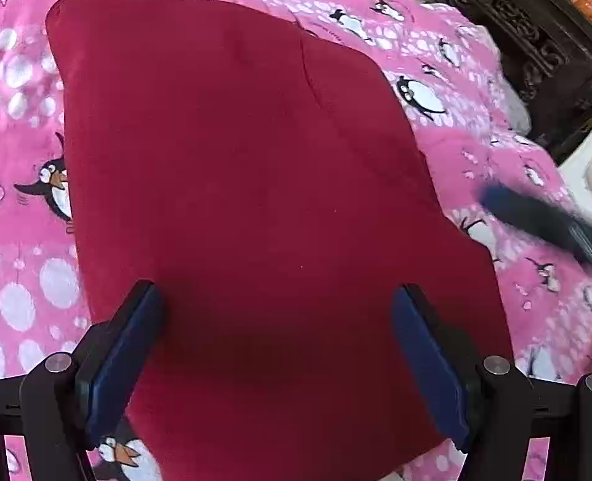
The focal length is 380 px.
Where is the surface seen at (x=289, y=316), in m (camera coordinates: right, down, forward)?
(-0.002, 0.027, 0.134)

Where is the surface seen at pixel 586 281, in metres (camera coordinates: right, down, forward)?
(0.368, 0.065, 0.377)

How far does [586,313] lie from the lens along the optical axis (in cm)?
34.4

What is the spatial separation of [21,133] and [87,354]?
0.156m

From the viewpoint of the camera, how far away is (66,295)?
14.9cm

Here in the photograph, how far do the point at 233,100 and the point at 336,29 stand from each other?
9.28 inches

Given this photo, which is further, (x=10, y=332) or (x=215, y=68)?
(x=215, y=68)

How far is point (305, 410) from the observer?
0.405 ft

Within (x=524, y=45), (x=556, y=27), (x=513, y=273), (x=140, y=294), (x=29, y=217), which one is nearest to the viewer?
(x=140, y=294)

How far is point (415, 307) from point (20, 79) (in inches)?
8.99

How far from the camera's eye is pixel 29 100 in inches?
6.49

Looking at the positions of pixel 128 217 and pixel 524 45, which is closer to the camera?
pixel 128 217

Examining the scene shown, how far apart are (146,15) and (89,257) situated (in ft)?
0.399

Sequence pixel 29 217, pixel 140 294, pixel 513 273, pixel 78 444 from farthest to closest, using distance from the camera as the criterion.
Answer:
pixel 513 273 → pixel 29 217 → pixel 140 294 → pixel 78 444

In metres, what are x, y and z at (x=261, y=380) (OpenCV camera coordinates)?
(-0.011, 0.049, 0.124)

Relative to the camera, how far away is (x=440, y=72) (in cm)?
40.9

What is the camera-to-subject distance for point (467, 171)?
0.314 meters

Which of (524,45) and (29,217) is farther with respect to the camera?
(524,45)

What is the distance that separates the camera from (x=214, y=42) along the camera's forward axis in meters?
0.166

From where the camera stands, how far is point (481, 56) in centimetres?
57.5

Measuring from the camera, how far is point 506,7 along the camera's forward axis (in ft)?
2.822

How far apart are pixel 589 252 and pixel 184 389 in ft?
0.527

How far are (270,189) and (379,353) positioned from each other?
0.077 m
